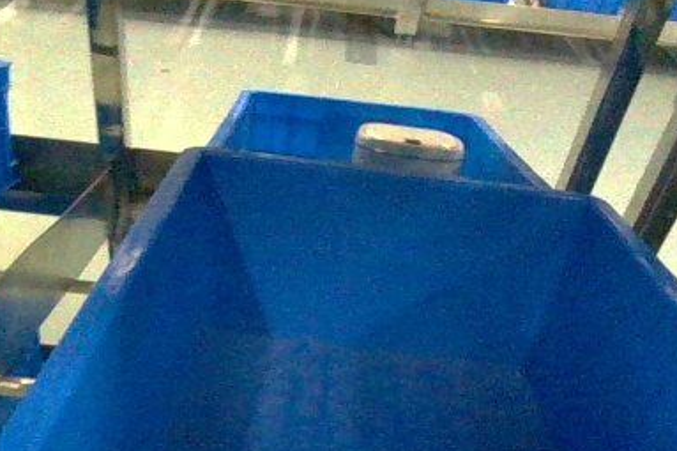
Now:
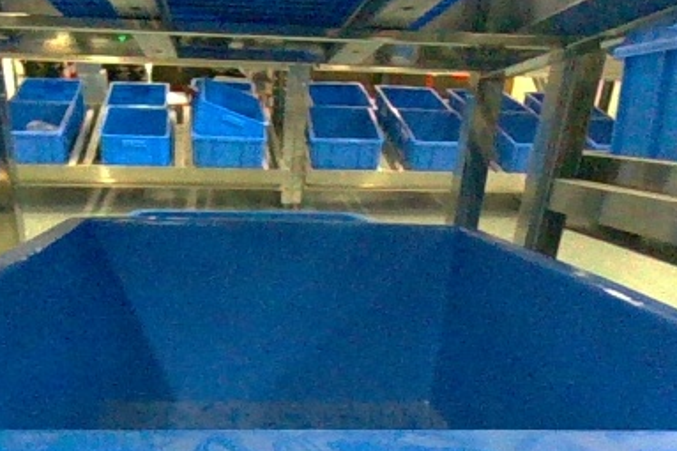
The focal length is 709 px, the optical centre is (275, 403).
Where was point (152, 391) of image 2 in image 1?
[249, 323]
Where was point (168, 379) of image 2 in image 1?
[266, 315]
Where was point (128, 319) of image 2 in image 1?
[232, 254]
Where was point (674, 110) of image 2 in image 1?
out of view
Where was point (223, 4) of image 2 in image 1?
out of view
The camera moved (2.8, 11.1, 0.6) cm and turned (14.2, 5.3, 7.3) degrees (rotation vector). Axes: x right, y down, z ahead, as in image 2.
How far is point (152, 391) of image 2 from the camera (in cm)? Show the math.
Match in image 1: (249, 323)
Lens distortion: small
With the camera's turn undone = (249, 323) rotated by (-14.2, -5.3, -7.3) degrees = (184, 508)
Parallax in y = 508 − 391 = 117 px
Pixels from centre = 508 − 403 = 105 px
Depth = (focal length × move down − pixels from centre × move ahead) / parallax = (709 × 11.1 − 105 × 0.6) / 117 = (7869.9 − 63) / 117 = 7806.9 / 117 = 66.7 cm
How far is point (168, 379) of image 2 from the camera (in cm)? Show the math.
Match in image 1: (266, 315)
Lens distortion: small
With the camera's turn undone = (266, 315) rotated by (-14.2, -5.3, -7.3) degrees = (200, 497)
Parallax in y = 497 − 379 = 118 px
Pixels from centre = 497 − 403 = 94 px
Depth = (focal length × move down − pixels from centre × move ahead) / parallax = (709 × 11.1 − 94 × 0.6) / 118 = (7869.9 − 56.4) / 118 = 7813.5 / 118 = 66.2 cm
